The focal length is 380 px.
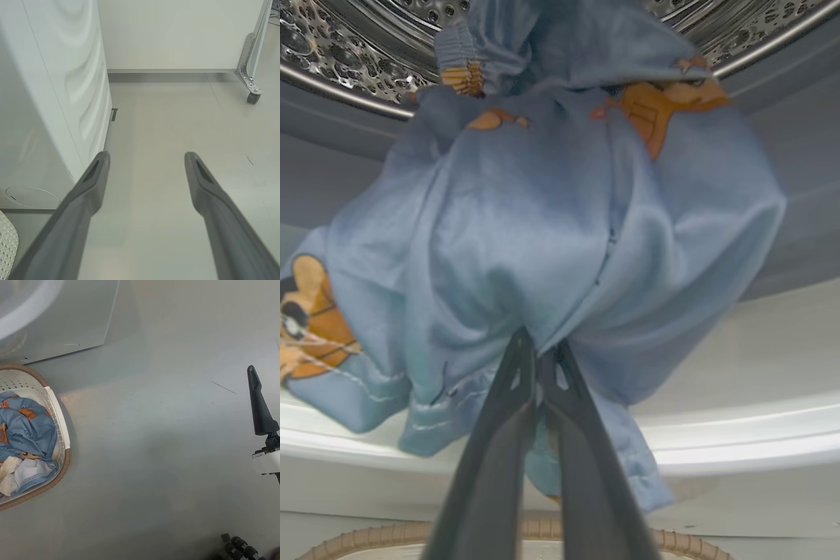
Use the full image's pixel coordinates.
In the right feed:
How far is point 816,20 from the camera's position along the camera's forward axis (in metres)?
0.108

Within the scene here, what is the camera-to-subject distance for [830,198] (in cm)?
8.0

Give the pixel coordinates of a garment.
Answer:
[533,234]

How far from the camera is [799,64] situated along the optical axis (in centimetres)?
10.6

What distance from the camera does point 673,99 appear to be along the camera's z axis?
102mm

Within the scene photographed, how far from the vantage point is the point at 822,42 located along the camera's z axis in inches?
4.12

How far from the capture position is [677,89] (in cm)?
10.3
